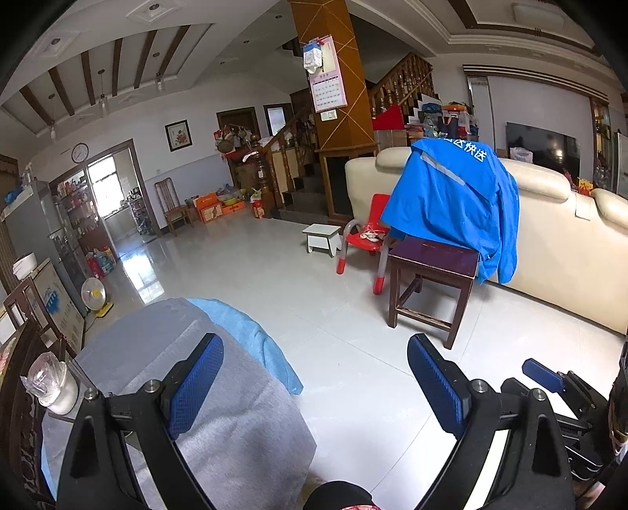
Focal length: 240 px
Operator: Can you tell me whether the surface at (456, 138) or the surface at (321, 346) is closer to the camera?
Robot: surface at (321, 346)
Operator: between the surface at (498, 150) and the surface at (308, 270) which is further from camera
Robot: surface at (498, 150)
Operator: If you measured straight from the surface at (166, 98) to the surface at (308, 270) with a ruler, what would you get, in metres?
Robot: 4.42
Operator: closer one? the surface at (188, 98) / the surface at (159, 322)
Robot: surface at (159, 322)
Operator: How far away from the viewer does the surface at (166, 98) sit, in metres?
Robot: 3.08
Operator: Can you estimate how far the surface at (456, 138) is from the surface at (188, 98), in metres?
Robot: 4.74
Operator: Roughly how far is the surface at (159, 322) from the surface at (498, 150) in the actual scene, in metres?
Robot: 5.45
